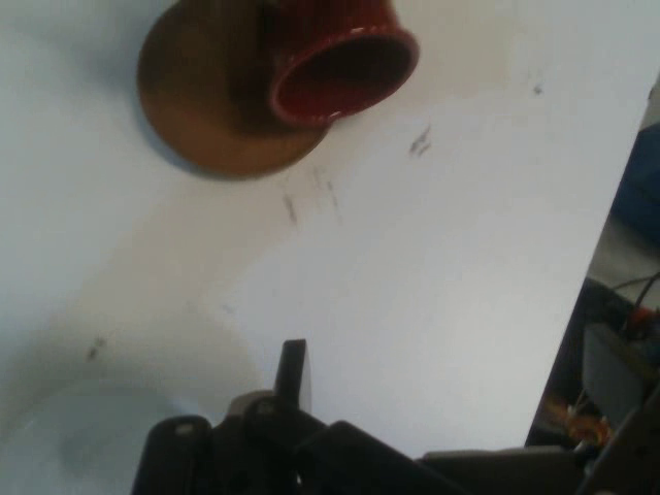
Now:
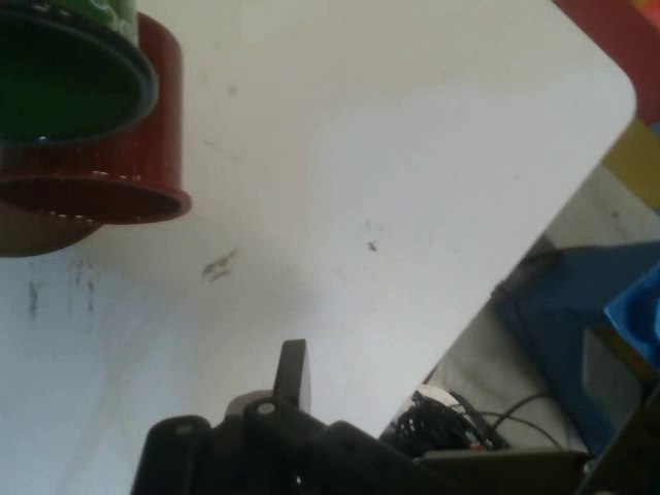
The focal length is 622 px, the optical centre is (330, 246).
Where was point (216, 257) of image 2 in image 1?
[416, 136]
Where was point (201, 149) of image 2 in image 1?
hidden
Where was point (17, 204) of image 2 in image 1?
[284, 108]
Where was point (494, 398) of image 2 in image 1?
[627, 285]
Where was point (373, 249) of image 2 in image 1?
[538, 92]
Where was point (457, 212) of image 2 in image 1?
[597, 43]
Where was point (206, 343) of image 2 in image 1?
[433, 206]
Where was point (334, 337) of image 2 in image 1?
[534, 173]
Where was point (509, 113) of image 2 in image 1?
out of view
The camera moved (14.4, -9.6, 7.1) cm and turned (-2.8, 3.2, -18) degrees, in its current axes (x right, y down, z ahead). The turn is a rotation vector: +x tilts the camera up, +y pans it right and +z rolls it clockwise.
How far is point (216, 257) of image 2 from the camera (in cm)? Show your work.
Same point in image 1: (416, 136)
Lens distortion: small
With the camera's turn undone = (416, 136) rotated by (2.8, -3.2, 18) degrees = (416, 133)
Disparity in x = 416 - 216 = 200 px
Pixels from centre = 416 - 330 = 86 px
Depth = (focal length × move right - pixels from centre × move ahead) / disparity = (622 × 14.4 - 86 × 7.1) / 200 = (8956.8 - 610.6) / 200 = 8346.2 / 200 = 41.7 cm
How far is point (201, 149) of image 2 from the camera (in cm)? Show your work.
Same point in image 1: hidden, so can't triangulate
Depth ≈ 41.8 cm
